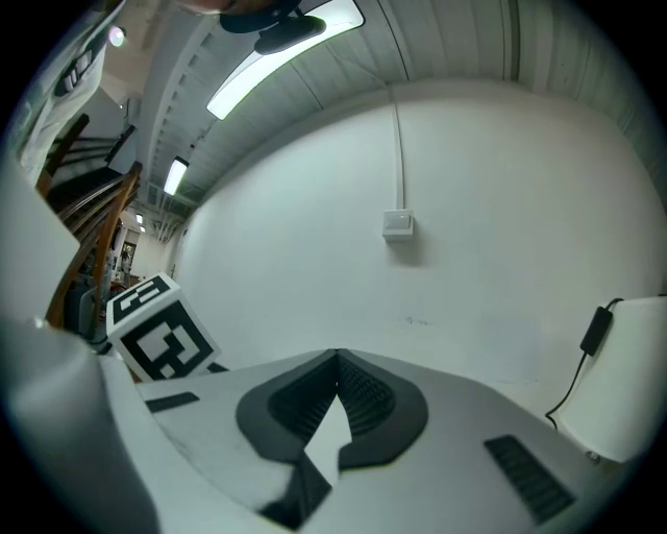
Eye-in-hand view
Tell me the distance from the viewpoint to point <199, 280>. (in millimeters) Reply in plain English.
From where the picture was taken, point <199, 280> is about 1171 millimeters away.
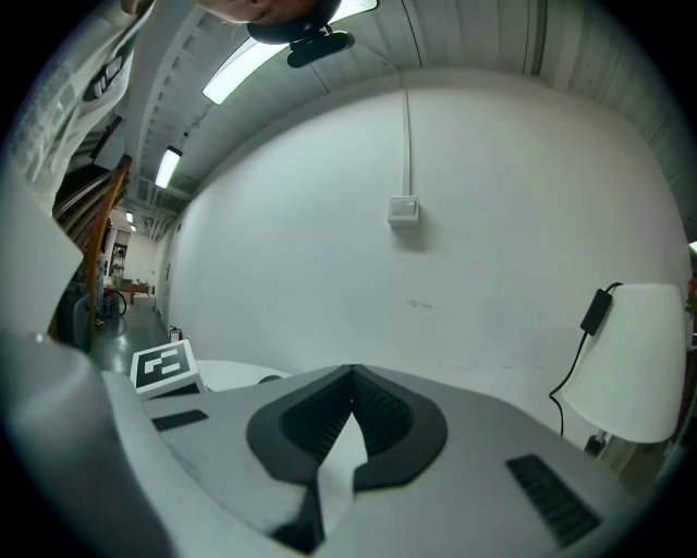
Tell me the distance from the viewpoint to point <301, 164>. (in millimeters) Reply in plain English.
From where the picture was taken, point <301, 164> is about 726 millimeters away.
